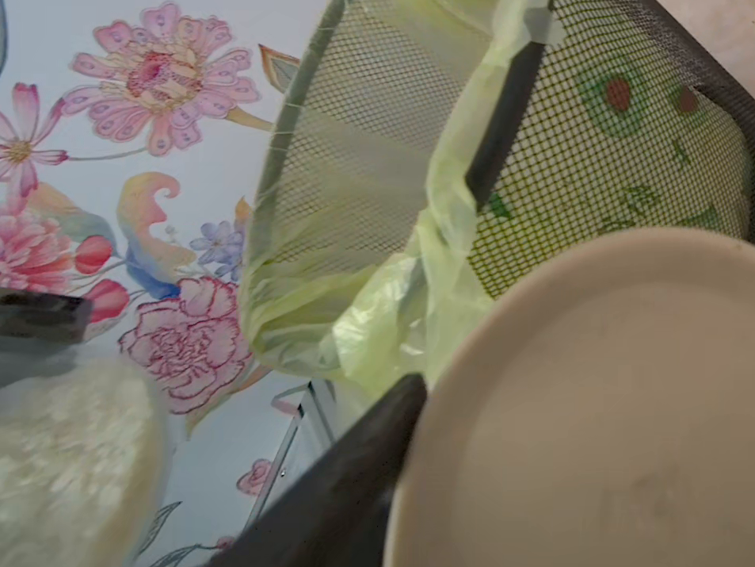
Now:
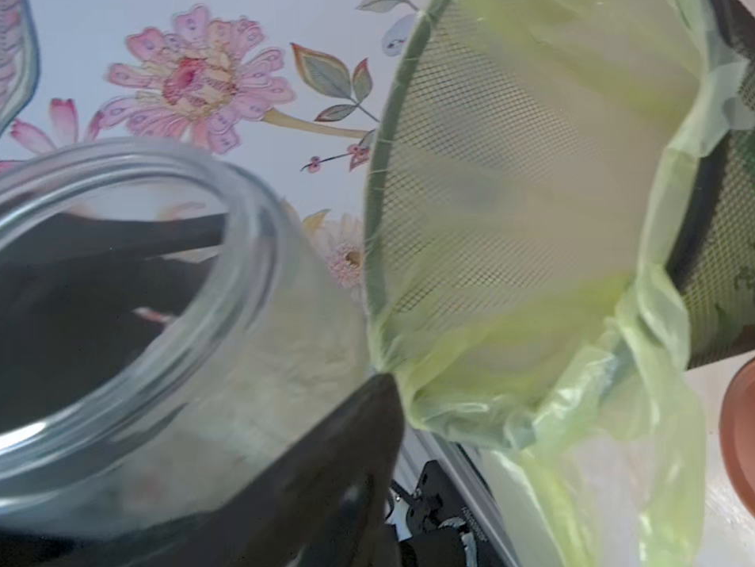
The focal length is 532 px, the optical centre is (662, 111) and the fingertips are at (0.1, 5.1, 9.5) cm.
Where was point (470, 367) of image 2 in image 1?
[328, 310]
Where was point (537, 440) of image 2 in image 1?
[340, 351]
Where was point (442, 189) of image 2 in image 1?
[348, 157]
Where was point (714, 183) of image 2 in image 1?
[521, 93]
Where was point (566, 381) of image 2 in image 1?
[367, 289]
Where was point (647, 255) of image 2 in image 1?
[445, 157]
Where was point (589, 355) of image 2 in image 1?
[390, 261]
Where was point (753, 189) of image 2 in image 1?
[602, 130]
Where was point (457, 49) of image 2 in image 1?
[373, 23]
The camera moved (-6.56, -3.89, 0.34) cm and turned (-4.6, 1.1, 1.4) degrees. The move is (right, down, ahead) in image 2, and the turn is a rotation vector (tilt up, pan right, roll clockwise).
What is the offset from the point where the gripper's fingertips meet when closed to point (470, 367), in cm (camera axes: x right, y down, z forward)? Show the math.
In image 1: (328, 310)
Lens distortion: small
Corrected for the turn = (328, 310) rotated by (4.6, -1.1, -1.4) degrees = (327, 273)
Disparity in x = 327 - 470 = -143 px
Pixels from centre = 327 - 662 = -335 px
Depth = (focal length × move right - pixels from centre × move ahead) / disparity = (532 × (-6.56) - (-335) × 0.34) / (-143) = (-3489.92 - (-113.9)) / (-143) = -3376.02 / (-143) = 23.6 cm
Right of the camera ≈ -8.5 cm
Down from the camera ≈ 10.6 cm
From the fingertips = (right, down, depth) - fingertips = (-8.5, 10.6, 23.6) - (0.1, 5.1, 9.5) = (-8.6, 5.5, 14.1) cm
Between the fingers? no
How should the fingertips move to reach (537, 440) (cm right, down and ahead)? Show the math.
In image 1: (340, 351)
Lens distortion: small
Corrected for the turn = (340, 351) rotated by (4.6, -1.1, -1.4) degrees = (342, 311)
Disparity in x = 342 - 537 = -195 px
Pixels from centre = 342 - 662 = -320 px
Depth = (focal length × move right - pixels from centre × move ahead) / disparity = (532 × (-6.56) - (-320) × 0.34) / (-195) = (-3489.92 - (-108.8)) / (-195) = -3381.12 / (-195) = 17.3 cm
Right of the camera ≈ -4.1 cm
Down from the camera ≈ 10.0 cm
From the fingertips = (right, down, depth) - fingertips = (-4.1, 10.0, 17.3) - (0.1, 5.1, 9.5) = (-4.2, 4.9, 7.8) cm
Between the fingers? no
